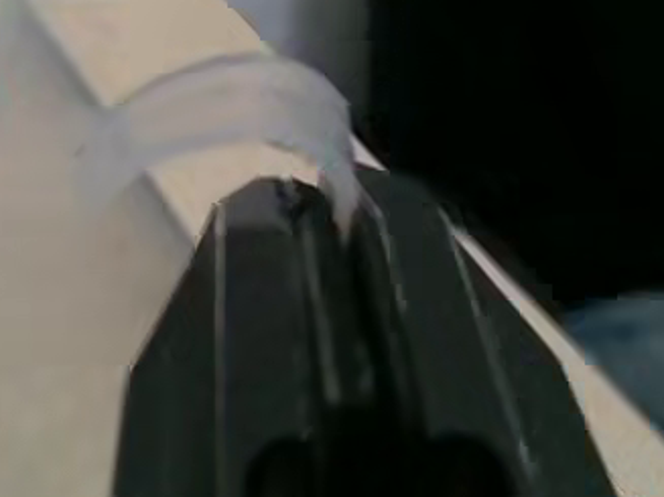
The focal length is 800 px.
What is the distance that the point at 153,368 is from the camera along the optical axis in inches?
2.49

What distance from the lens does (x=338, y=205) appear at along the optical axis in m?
0.079

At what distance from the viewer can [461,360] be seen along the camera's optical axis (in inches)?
2.48

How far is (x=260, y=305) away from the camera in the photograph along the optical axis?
6.5 centimetres

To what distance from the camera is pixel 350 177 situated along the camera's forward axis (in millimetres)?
80

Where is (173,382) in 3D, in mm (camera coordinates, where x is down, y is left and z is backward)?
(10, 12, -62)

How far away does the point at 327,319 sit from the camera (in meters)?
0.066

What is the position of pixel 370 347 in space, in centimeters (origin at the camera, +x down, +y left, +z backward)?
(0.8, -0.3, -6.6)

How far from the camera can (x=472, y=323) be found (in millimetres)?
65

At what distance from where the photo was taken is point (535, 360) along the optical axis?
0.067 metres

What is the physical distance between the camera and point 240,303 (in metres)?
0.065
